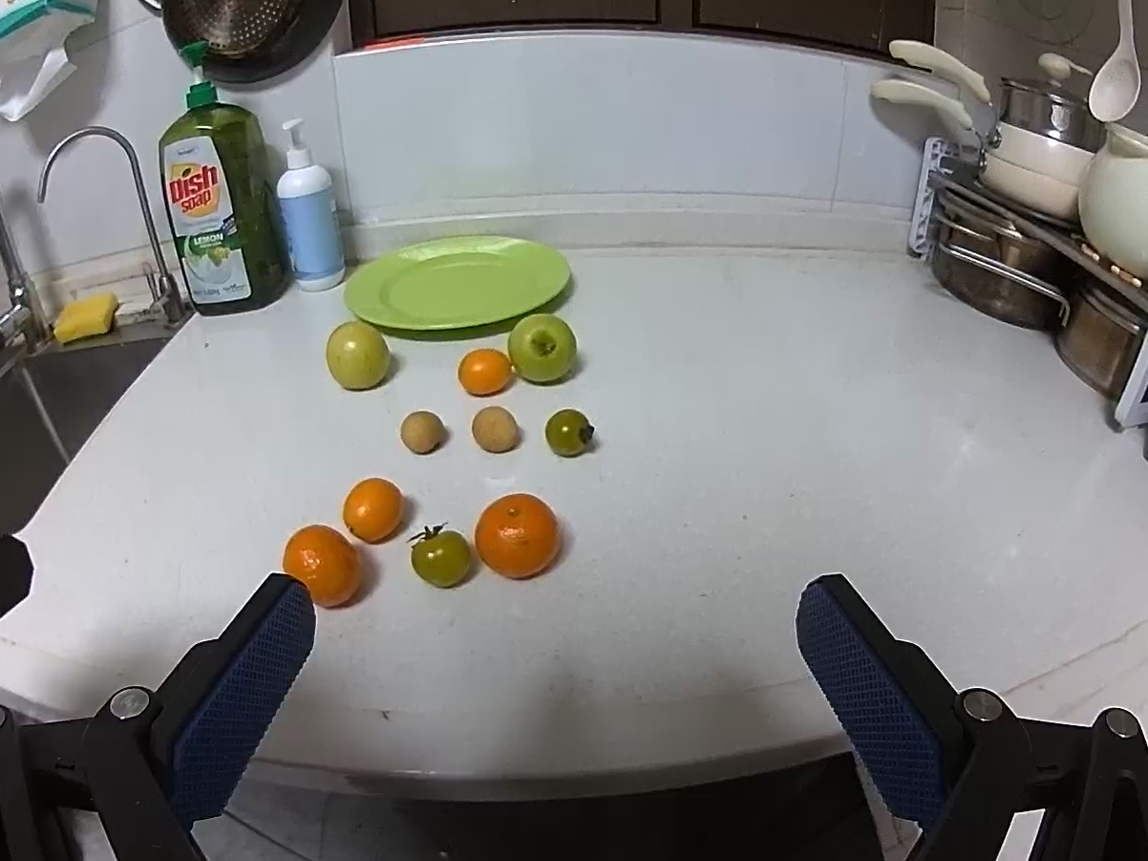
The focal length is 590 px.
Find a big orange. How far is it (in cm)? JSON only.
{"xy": [512, 540], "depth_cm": 27.6}
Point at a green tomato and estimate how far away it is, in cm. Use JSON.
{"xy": [443, 557], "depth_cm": 27.6}
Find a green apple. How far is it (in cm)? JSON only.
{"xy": [539, 346], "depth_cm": 41.8}
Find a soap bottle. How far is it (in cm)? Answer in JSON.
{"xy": [215, 182], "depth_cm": 48.6}
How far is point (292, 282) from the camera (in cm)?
63.3
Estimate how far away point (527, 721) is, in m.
0.225
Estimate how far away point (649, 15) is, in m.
0.587
